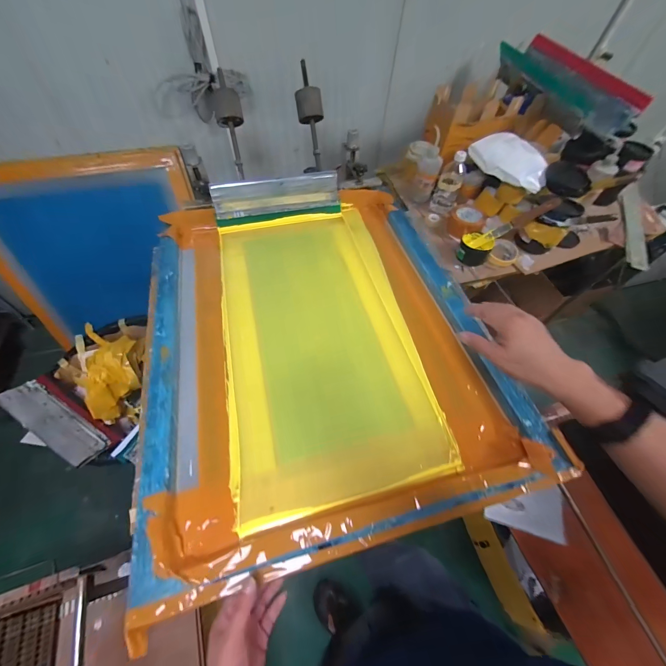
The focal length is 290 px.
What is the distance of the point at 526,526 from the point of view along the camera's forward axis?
2.720 feet

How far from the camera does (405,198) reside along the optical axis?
105.0cm

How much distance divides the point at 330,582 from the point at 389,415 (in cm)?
98.2

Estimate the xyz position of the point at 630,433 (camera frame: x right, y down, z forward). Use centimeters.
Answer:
(31.8, 10.7, 31.1)

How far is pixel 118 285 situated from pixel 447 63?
2.009 m

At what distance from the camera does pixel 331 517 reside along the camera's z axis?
0.482 meters

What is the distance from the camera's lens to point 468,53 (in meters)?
1.421

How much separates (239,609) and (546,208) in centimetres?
106.9

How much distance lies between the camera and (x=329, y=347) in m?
0.638

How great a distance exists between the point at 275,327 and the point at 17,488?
51.88 inches

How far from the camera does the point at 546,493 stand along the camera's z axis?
0.837 metres

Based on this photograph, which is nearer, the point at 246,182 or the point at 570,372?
the point at 570,372

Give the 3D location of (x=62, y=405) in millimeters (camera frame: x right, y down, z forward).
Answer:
(-826, 223, 891)

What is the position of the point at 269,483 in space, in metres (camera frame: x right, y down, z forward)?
(-0.107, 0.255, 0.495)

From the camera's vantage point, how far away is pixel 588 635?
0.677m

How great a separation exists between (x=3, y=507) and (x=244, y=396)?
4.196 ft

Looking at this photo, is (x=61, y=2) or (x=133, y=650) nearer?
(x=133, y=650)

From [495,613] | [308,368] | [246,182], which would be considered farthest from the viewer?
[495,613]

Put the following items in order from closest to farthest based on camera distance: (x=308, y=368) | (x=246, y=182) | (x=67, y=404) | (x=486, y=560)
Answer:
(x=308, y=368)
(x=246, y=182)
(x=67, y=404)
(x=486, y=560)

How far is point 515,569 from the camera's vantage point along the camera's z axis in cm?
91.8

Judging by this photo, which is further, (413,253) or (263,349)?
(413,253)

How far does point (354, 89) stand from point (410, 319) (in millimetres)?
973

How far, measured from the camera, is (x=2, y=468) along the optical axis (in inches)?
43.17
